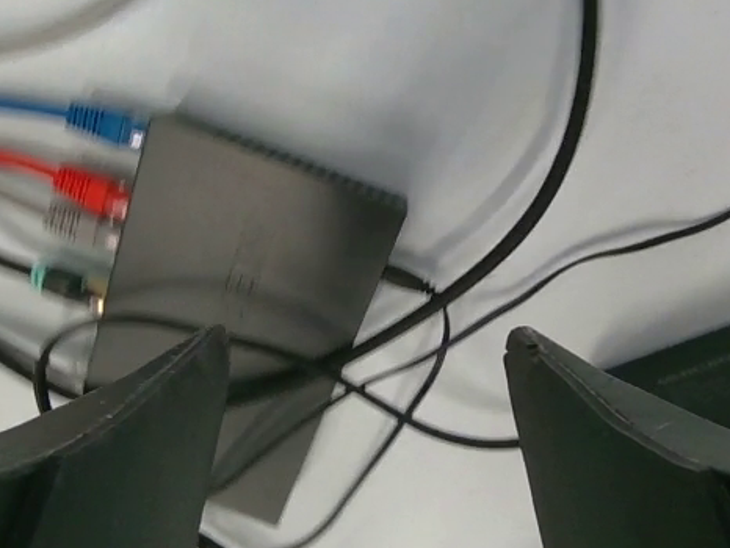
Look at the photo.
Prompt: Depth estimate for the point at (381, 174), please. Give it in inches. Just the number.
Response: 9.7

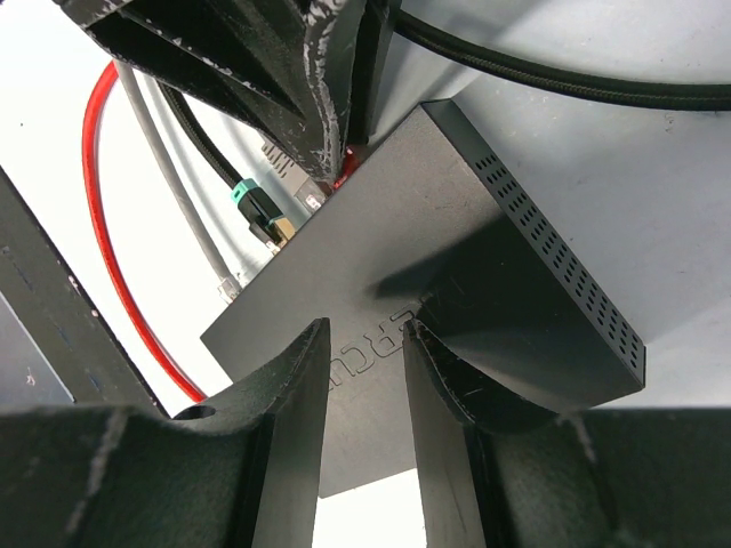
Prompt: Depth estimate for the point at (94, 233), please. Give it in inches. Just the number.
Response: 11.2

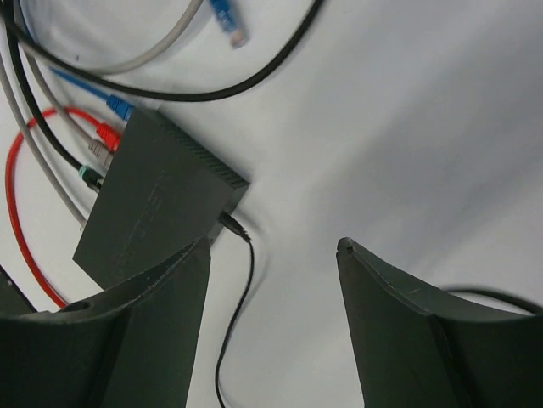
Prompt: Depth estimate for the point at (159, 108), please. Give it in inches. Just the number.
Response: 10.4

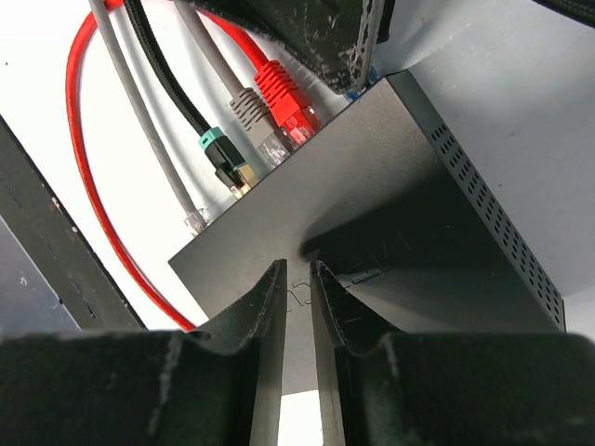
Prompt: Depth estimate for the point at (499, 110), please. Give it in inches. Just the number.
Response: 4.6

